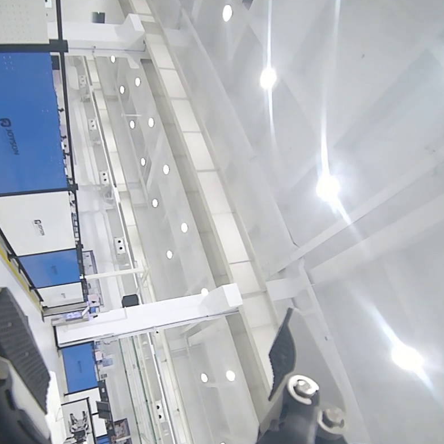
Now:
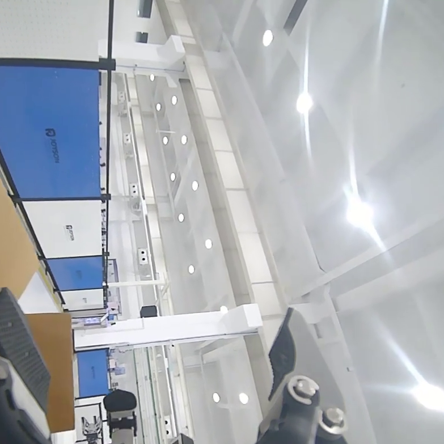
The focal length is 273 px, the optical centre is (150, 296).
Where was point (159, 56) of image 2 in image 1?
[118, 37]
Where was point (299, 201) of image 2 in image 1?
[269, 178]
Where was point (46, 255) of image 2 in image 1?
[17, 253]
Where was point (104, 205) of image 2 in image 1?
[73, 196]
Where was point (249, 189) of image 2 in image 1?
[219, 169]
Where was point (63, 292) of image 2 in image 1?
[40, 289]
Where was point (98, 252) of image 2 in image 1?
[72, 245]
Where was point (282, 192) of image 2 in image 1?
[252, 170]
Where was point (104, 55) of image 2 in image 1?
[55, 37]
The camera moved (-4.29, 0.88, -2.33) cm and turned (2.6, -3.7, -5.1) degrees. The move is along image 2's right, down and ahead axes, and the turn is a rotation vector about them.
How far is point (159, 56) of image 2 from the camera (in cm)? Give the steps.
In image 1: (118, 37)
Lens distortion: too large to triangulate
Estimated depth ≈ 673.8 cm
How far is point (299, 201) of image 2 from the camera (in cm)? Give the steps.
In image 1: (269, 178)
Lens distortion: small
With the camera's turn undone = (269, 178) rotated by (-2.6, 3.7, 5.1) degrees = (298, 201)
Parallax in x = 298 - 299 = -1 px, too small to triangulate
Estimated depth ≈ 484.2 cm
